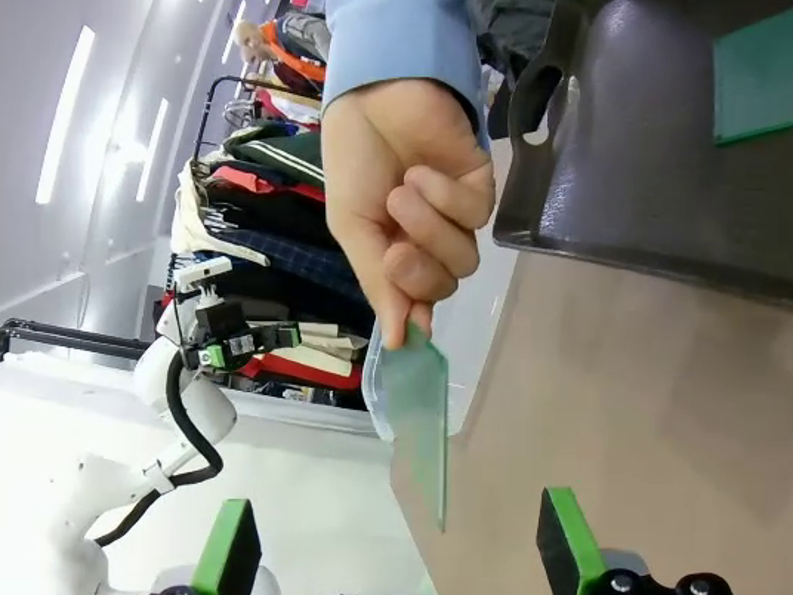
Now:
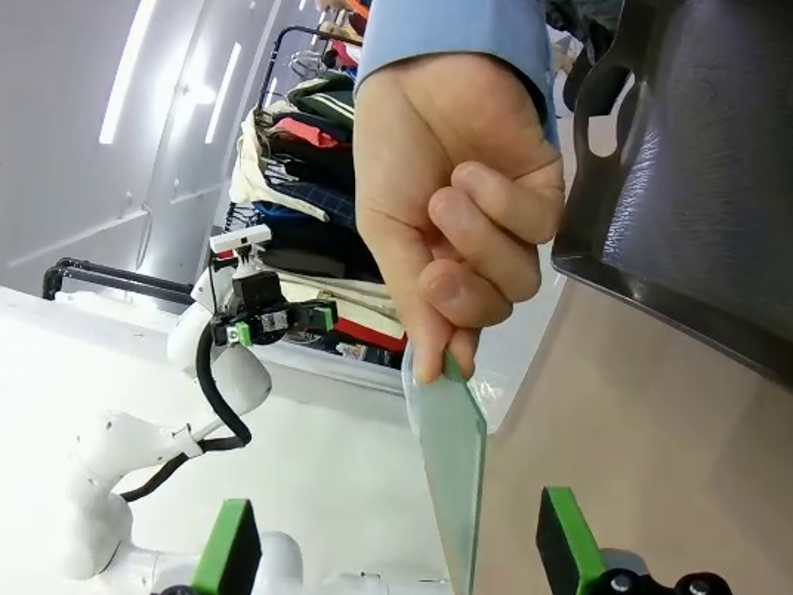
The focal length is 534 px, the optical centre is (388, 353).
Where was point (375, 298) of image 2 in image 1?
[320, 337]
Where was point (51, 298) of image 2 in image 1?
[0, 359]
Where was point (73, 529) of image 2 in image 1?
[52, 572]
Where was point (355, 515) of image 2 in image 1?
[320, 554]
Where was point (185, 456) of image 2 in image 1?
[157, 493]
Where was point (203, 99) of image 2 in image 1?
[134, 157]
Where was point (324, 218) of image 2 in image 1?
[265, 262]
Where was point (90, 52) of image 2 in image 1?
[26, 111]
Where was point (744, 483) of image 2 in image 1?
[698, 412]
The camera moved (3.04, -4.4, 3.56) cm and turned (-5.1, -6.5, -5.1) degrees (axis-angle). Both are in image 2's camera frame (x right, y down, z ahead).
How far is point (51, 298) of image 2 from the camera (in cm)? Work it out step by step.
In image 1: (0, 359)
Lens distortion: too large to triangulate
Estimated depth ~ 192.4 cm
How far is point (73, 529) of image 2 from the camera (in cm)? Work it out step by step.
In image 1: (52, 572)
Lens distortion: too large to triangulate
Estimated depth ~ 71.1 cm
